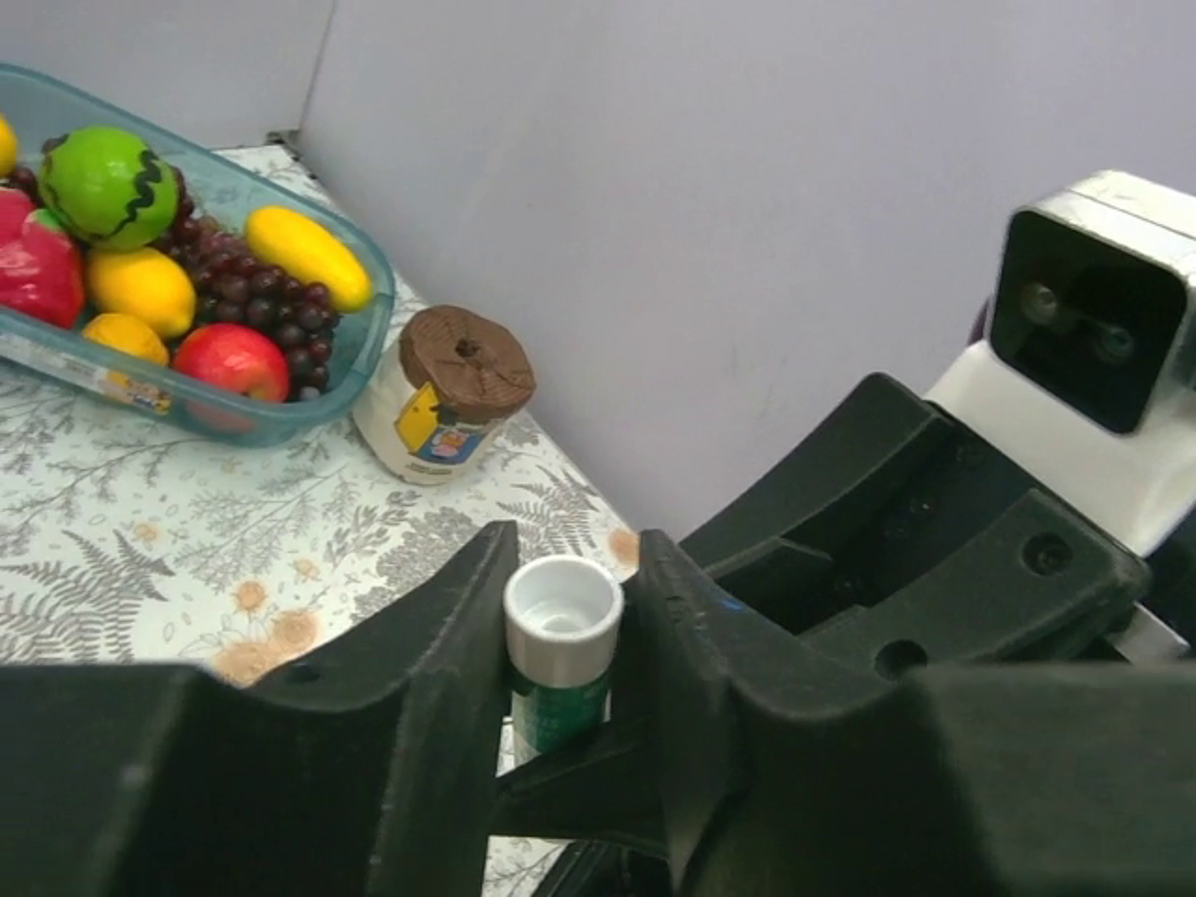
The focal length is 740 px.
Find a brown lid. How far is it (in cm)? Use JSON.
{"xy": [455, 350], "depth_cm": 58.9}
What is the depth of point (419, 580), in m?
0.585
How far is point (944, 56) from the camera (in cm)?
48.5
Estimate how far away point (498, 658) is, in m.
0.082
